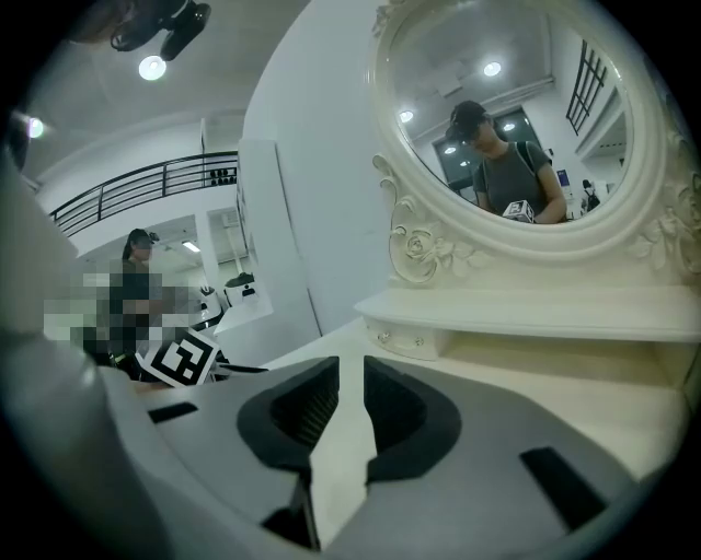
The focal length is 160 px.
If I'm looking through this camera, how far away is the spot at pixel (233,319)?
Close to 0.926 m.
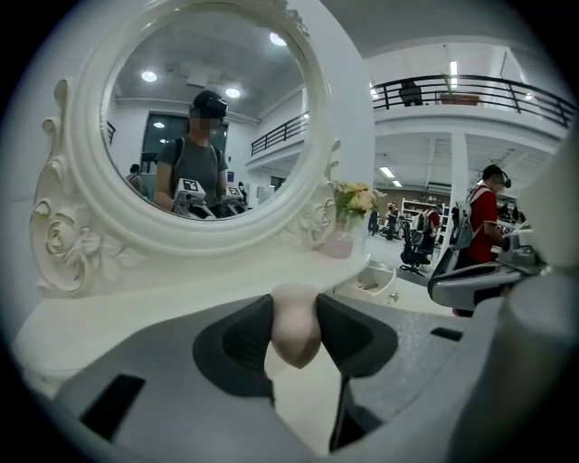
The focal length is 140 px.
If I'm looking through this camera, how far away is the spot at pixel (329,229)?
Close to 0.371 m.
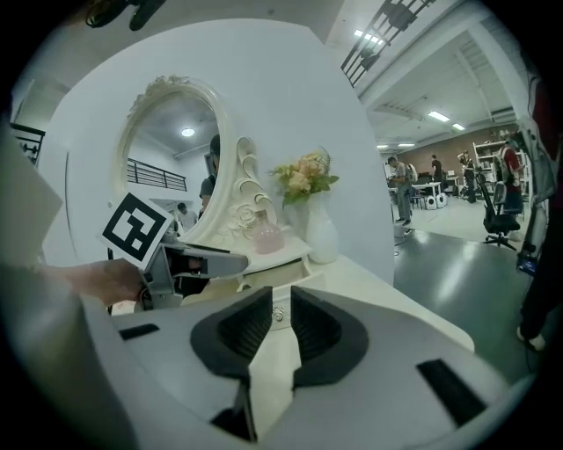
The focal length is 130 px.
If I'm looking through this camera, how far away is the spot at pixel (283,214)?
Close to 0.415 m.
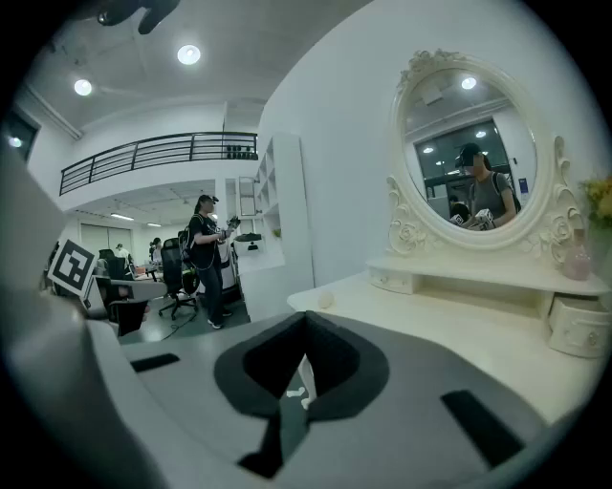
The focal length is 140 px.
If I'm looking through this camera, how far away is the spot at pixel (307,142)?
Close to 1.050 m.
